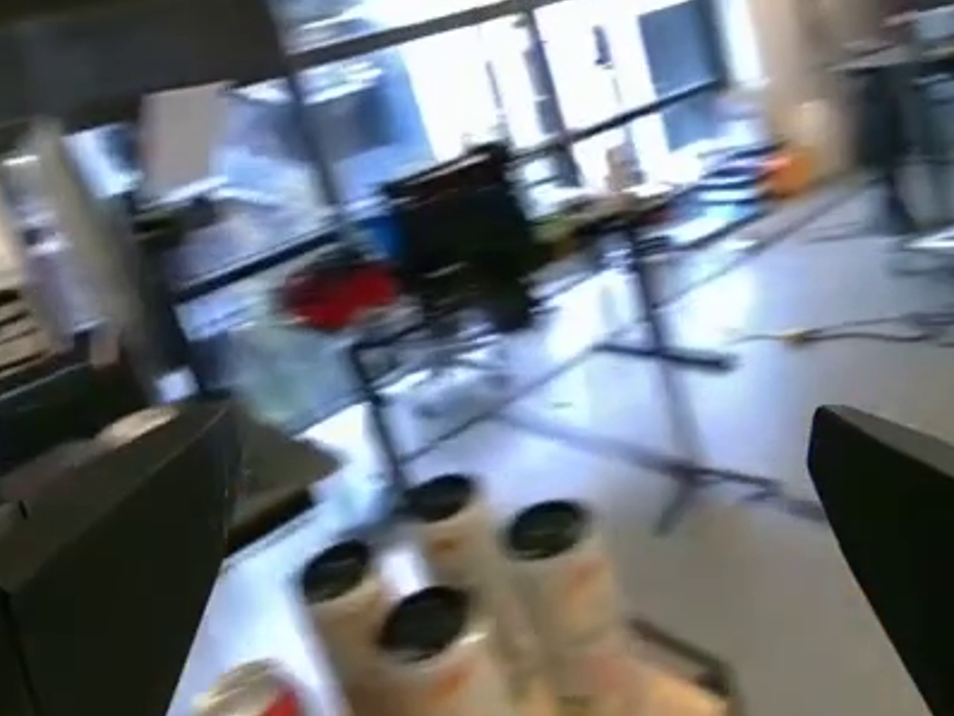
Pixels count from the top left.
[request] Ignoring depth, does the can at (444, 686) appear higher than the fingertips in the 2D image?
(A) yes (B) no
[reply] (B)
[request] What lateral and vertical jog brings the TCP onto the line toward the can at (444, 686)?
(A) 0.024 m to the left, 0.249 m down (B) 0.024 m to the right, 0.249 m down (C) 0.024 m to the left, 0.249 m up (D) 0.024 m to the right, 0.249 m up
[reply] (A)
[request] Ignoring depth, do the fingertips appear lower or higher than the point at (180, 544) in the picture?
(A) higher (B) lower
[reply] (A)
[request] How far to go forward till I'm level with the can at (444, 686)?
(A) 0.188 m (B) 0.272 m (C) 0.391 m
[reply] (A)
